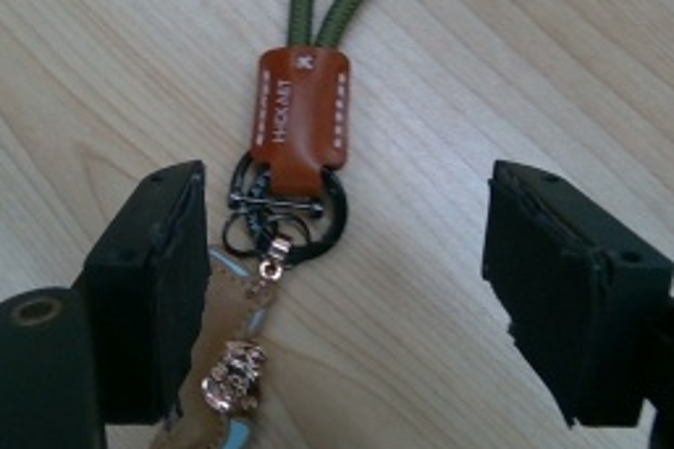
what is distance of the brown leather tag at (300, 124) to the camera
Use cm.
Around 14.9 centimetres
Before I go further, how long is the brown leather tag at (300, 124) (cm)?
Around 3.9 centimetres
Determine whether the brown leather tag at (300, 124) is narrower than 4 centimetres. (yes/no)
Yes
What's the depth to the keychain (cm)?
Around 15.0 centimetres
